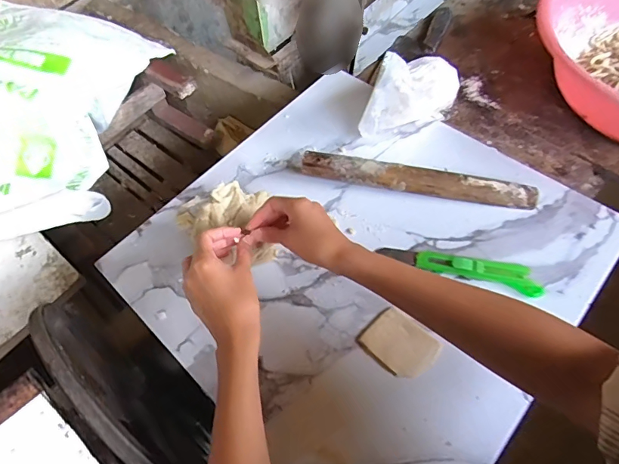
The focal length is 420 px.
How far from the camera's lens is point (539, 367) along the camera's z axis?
33.1 cm

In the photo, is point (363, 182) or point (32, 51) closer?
point (363, 182)

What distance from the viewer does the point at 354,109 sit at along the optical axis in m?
0.66

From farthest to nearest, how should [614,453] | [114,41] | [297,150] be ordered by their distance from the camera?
1. [114,41]
2. [297,150]
3. [614,453]

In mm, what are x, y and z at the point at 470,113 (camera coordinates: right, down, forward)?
(253, -188, 659)

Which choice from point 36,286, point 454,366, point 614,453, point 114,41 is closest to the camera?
point 614,453

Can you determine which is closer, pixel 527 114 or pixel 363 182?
pixel 363 182

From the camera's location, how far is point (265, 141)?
25.55 inches

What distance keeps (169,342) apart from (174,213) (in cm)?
18.1

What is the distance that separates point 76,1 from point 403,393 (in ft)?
4.95

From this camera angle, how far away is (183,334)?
0.51 m

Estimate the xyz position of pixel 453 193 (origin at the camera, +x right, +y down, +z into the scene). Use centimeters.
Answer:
(18.9, -5.2, 55.5)

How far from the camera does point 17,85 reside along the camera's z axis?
0.80 metres

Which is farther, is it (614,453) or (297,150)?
(297,150)

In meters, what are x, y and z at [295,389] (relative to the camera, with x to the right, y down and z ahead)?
(-0.015, 0.170, 0.471)

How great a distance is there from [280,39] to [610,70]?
0.69 m

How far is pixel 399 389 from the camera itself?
1.513 feet

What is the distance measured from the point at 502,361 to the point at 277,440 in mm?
236

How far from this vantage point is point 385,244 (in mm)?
550

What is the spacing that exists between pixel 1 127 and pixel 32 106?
0.07 meters

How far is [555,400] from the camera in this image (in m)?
0.33

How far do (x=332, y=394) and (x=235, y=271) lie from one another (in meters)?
0.17

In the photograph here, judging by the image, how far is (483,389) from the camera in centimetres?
45.1
